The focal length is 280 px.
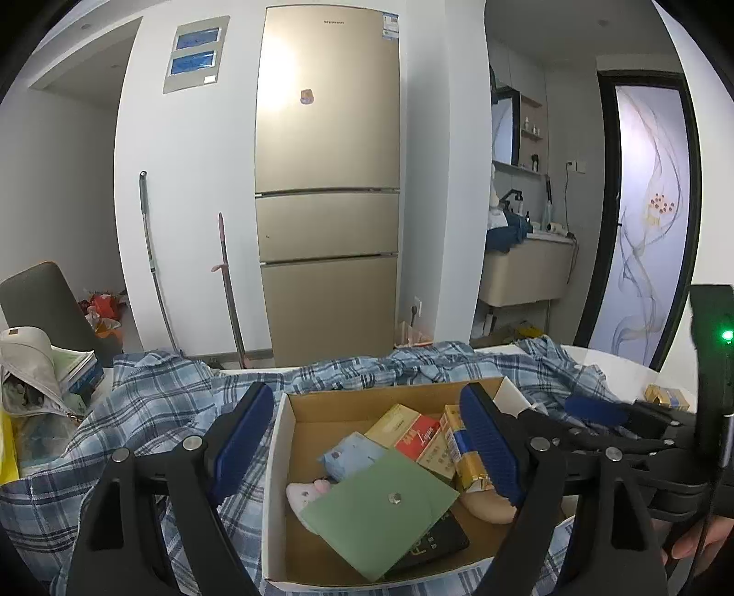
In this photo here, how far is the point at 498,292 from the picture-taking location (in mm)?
1408

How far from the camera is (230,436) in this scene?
7.6 cm

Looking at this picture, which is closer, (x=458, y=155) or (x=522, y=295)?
(x=458, y=155)

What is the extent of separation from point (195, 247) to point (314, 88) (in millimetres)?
1011

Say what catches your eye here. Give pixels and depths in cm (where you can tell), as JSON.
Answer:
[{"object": "small gold packet", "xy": [665, 399]}, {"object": "cardboard box", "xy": [275, 459], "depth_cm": 18.8}, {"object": "gold fridge", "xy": [328, 220], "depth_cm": 96.0}, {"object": "green snap pouch", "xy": [381, 514], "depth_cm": 15.4}, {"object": "grey chair", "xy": [41, 298]}, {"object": "blue plaid shirt", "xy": [161, 399], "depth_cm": 24.6}]

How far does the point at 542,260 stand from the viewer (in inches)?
54.29

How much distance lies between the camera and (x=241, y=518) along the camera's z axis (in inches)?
6.38

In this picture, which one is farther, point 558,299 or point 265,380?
point 558,299

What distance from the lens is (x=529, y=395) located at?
0.961 ft

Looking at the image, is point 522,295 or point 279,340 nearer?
point 279,340

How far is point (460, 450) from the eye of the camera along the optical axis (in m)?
0.196

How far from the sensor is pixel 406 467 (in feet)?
0.637

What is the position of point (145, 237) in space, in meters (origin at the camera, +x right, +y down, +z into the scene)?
(-1.221, -0.394, 1.161)

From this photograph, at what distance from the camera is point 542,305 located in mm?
1988

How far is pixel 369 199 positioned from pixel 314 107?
400 millimetres

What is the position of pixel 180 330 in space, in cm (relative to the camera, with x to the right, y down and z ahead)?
(-112.7, 13.0, 142.5)

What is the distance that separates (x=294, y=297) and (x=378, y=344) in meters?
0.422

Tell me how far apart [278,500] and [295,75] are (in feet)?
3.652
